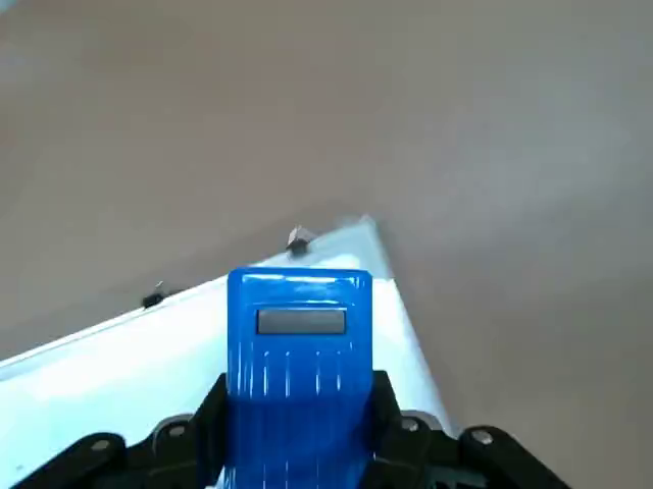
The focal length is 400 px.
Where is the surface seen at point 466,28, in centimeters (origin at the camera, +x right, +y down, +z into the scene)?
(10.7, -16.9, 30.2)

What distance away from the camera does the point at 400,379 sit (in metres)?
0.277

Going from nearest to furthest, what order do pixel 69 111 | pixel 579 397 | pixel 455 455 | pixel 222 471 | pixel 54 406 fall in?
pixel 455 455, pixel 222 471, pixel 579 397, pixel 54 406, pixel 69 111

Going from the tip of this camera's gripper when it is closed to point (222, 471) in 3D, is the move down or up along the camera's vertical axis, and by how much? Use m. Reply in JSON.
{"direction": "down", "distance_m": 0.018}

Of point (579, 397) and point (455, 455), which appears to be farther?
point (579, 397)

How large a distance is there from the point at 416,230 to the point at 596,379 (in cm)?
15.9

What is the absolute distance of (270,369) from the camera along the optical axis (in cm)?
13.0

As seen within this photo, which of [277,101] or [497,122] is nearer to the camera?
[497,122]

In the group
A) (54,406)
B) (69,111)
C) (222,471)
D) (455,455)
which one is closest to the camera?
(455,455)

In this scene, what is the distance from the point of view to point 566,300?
0.905 ft

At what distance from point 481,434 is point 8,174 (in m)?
0.408

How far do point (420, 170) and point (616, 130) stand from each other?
142mm

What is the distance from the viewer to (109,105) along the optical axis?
1.089 ft

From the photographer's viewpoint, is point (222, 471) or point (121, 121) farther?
point (121, 121)

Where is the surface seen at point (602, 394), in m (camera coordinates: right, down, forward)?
(0.188, 0.102, 0.268)

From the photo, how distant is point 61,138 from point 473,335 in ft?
1.216

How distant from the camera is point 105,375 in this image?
303 millimetres

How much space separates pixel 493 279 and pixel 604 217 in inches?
3.52

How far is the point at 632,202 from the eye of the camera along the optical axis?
0.277 metres

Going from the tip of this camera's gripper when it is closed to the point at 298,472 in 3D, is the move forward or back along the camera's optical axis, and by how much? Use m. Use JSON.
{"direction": "back", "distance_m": 0.027}

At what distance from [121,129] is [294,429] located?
30.1 centimetres

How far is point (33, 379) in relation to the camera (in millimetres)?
309

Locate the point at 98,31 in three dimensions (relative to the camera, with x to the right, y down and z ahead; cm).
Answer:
(-19.9, -18.7, 34.0)

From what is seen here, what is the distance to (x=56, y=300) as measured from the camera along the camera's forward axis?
1.049 ft

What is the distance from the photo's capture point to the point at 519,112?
0.291m

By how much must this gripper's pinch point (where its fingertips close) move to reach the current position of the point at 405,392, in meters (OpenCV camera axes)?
(0.063, 0.048, 0.121)

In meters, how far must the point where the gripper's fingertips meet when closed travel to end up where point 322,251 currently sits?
0.145
